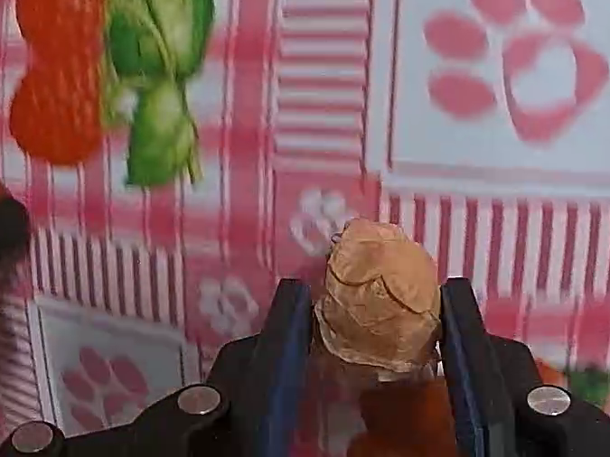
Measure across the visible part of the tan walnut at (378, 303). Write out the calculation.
Physical size ≈ 3.2 cm
Edge pixels: (364, 371), (396, 225)
Apparent size = √((396 - 364)² + (371 - 225)²) = 149 px
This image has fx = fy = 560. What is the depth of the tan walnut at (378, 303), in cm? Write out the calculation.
Depth = focal length × physical size / apparent size = 560 × 3.2 / 149 = 12.0 cm
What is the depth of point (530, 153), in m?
0.138
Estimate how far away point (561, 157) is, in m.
0.136
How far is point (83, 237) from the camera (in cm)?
16.3
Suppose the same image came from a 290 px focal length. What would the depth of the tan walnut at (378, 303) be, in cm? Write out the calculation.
Depth = focal length × physical size / apparent size = 290 × 3.2 / 149 = 6.2 cm
